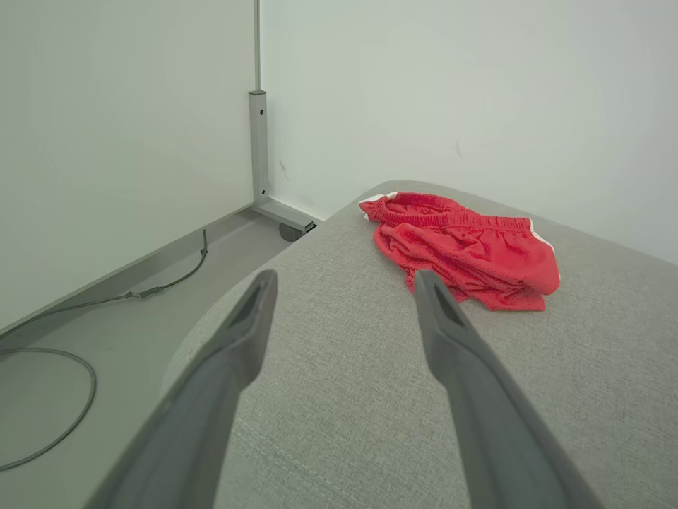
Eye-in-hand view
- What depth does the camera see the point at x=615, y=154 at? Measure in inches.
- About 21.5 in
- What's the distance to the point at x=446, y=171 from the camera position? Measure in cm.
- About 71.3 cm
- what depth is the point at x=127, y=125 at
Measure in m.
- About 0.602 m
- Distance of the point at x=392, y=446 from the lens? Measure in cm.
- About 23.6 cm
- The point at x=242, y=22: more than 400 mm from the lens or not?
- Yep
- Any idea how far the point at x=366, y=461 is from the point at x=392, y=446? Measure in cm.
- About 2.0 cm
